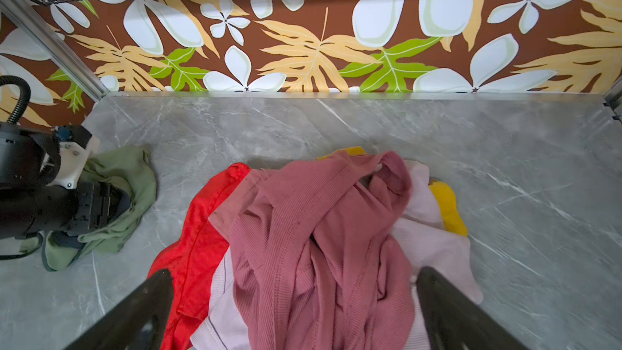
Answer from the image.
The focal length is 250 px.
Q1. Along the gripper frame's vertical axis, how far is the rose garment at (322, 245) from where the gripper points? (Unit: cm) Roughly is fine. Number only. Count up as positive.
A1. -11

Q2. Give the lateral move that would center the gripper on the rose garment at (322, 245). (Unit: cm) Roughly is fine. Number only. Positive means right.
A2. 3

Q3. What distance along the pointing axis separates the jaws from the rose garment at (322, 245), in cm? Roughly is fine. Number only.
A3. 11

